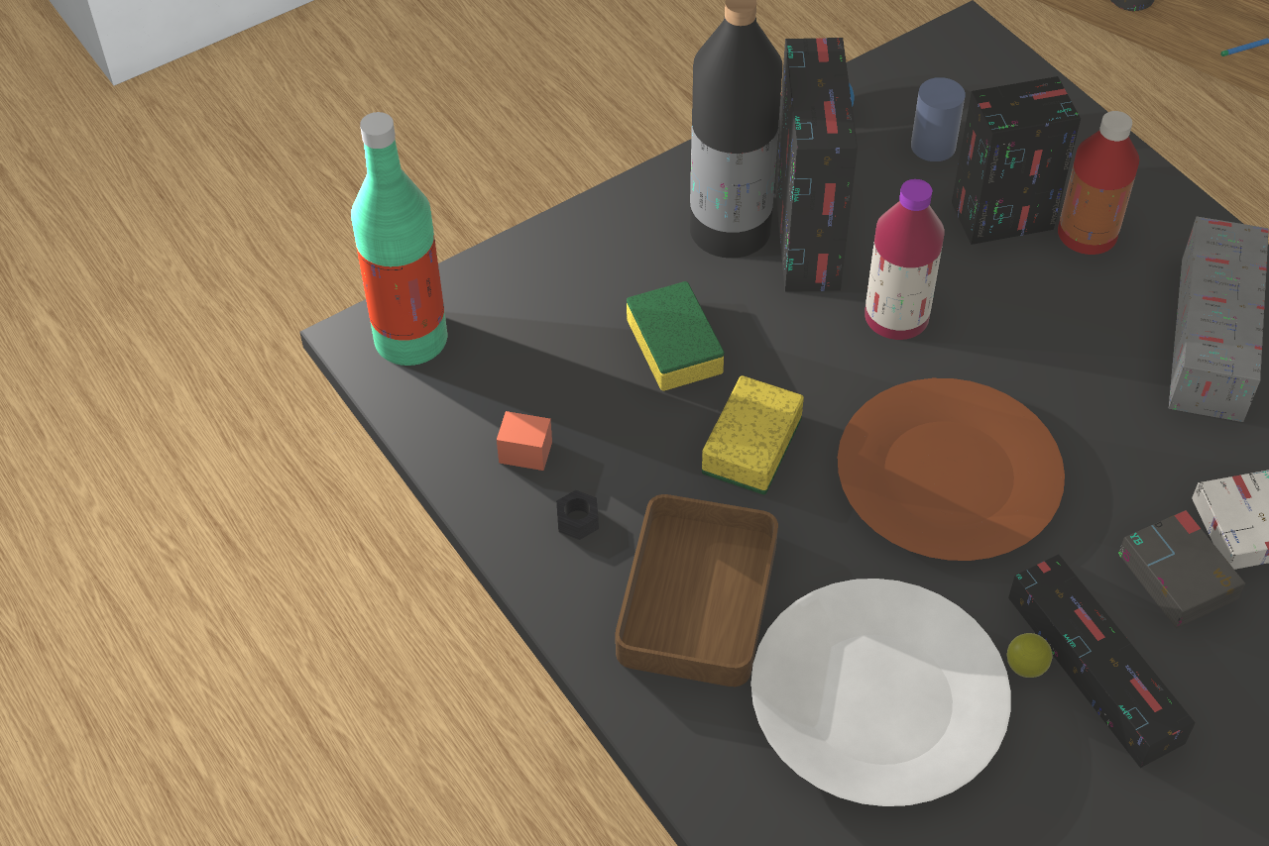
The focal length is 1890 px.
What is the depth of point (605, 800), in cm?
239.1
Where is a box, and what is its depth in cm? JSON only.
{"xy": [1100, 661], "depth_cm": 166.5}
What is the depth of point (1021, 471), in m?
1.832
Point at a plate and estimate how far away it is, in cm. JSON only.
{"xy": [951, 469], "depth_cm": 183.8}
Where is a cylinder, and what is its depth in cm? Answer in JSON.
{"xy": [937, 119], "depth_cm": 204.8}
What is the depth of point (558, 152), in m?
3.096
